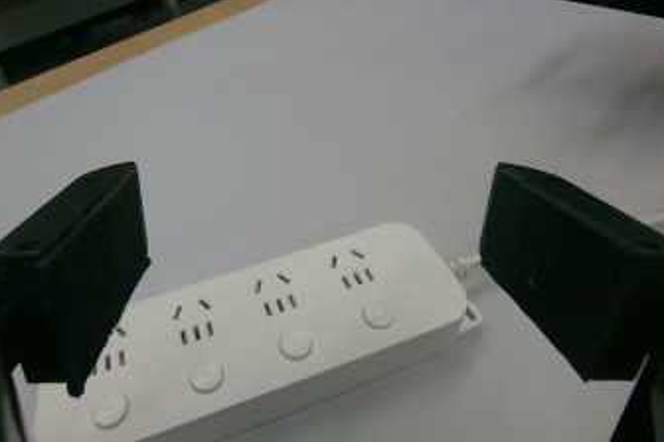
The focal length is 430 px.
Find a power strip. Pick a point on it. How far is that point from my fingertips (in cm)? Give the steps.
Where the fingertips would meet: at (303, 186), depth: about 10.8 cm
Power strip: at (242, 348), depth: about 20.0 cm
Forward = object depth - fingertip depth = 20.0 - 10.8 = 9.2 cm
Right of the fingertips: about -2.5 cm
Down from the fingertips: about 7.1 cm
Straight-line distance = sqrt(forward^2 + right^2 + down^2) = sqrt(9.2^2 + (-2.5)^2 + 7.1^2) = 11.9 cm
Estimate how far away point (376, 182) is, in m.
0.315
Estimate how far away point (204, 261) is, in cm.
27.5
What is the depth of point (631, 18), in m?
0.465
